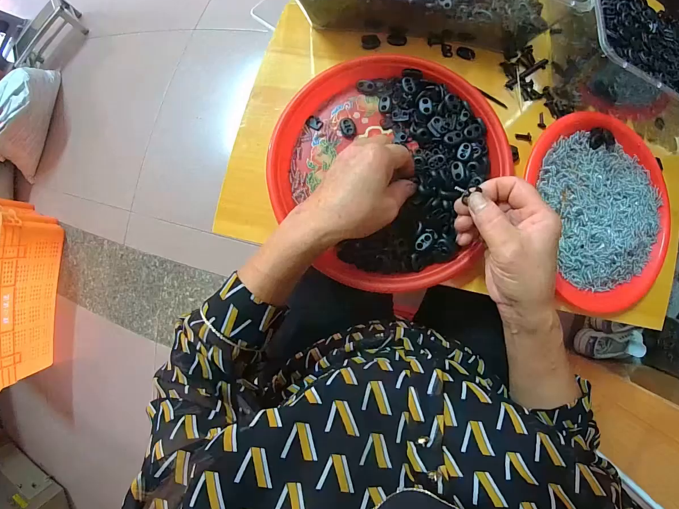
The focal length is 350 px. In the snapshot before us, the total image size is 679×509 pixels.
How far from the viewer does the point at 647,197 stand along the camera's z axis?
29.9cm

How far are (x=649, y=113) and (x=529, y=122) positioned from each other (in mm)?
205

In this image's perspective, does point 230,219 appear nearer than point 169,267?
Yes

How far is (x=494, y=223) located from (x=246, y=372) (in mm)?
253

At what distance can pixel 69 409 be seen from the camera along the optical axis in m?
0.988

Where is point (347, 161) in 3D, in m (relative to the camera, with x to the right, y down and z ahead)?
(0.006, -0.075, 0.275)

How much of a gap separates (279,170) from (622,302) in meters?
0.428

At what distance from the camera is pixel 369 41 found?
1.123 feet

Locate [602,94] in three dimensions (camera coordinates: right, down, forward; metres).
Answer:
(0.318, -0.203, 0.310)

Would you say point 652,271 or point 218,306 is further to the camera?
point 652,271

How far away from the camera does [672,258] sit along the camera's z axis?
31.6 centimetres

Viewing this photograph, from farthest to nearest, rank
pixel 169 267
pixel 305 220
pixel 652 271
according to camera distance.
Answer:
1. pixel 169 267
2. pixel 652 271
3. pixel 305 220

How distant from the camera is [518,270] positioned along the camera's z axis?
0.724ft

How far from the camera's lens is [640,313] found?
0.324m

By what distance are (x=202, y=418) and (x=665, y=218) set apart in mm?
553

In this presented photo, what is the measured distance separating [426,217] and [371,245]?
0.199 feet

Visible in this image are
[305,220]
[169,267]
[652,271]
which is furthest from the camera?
[169,267]

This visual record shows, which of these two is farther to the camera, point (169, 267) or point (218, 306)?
point (169, 267)

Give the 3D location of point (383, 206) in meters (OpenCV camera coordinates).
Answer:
(0.034, -0.038, 0.274)

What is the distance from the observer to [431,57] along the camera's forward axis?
0.342m

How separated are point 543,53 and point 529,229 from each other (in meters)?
0.276

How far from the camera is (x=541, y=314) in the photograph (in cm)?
23.2

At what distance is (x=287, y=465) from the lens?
0.598 feet
